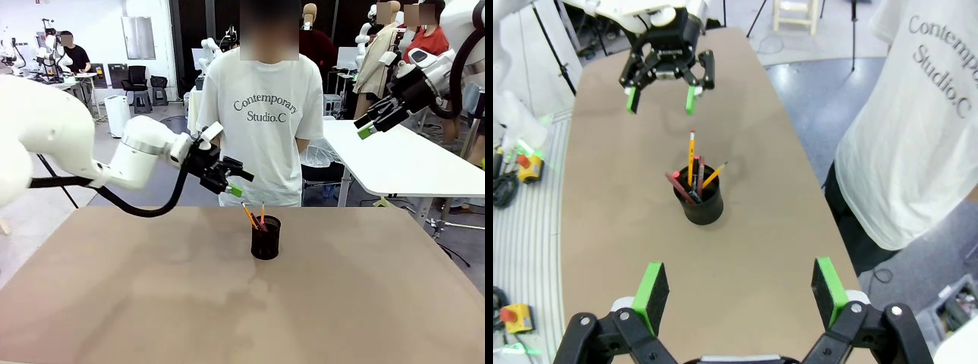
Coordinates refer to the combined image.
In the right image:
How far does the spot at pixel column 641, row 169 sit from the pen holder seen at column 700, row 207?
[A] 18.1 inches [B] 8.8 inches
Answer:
B
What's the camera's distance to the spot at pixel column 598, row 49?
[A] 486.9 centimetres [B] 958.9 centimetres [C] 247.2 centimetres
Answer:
C
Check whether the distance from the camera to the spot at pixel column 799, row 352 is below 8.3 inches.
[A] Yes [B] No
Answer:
B
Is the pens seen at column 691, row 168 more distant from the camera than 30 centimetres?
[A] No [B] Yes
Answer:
B
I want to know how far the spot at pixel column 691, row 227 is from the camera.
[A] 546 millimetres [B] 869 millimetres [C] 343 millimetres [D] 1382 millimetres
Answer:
A
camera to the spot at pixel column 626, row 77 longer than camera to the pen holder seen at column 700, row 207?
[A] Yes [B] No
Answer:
B
